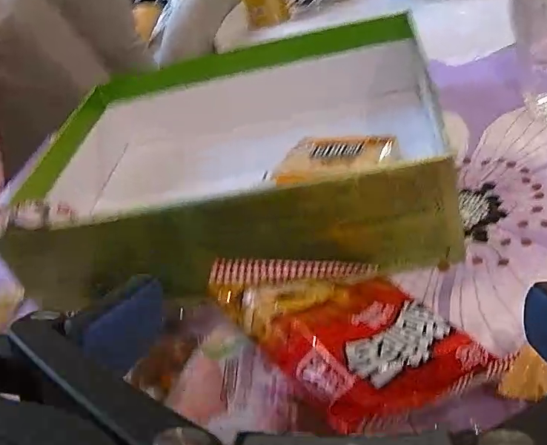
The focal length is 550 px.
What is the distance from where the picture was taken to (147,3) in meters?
1.455

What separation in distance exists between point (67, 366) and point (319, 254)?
0.697ft

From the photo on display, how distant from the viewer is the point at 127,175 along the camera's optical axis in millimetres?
458

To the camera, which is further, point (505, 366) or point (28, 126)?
point (28, 126)

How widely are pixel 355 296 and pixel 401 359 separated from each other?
0.045 m

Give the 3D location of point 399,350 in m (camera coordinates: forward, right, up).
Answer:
(0.197, 0.045, -0.048)

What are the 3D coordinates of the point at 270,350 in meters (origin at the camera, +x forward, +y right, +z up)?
(0.210, -0.002, -0.049)

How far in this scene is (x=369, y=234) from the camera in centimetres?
27.1

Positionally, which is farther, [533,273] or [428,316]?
[533,273]

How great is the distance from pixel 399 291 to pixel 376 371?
63 mm

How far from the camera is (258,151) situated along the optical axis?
42.7 centimetres

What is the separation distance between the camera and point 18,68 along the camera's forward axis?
573mm

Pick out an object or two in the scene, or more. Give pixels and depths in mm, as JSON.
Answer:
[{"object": "red snack packet", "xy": [384, 352], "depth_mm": 195}, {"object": "green box", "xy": [265, 230], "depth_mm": 275}, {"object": "yellow cake packet", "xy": [339, 153], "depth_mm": 320}, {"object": "cluttered round white table", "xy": [458, 7], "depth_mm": 797}]

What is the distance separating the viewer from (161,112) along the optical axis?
472 mm

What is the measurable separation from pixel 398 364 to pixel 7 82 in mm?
574

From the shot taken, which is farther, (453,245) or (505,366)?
(453,245)

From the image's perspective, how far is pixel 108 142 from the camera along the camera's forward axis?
0.468m

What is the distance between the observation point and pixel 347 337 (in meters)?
0.204
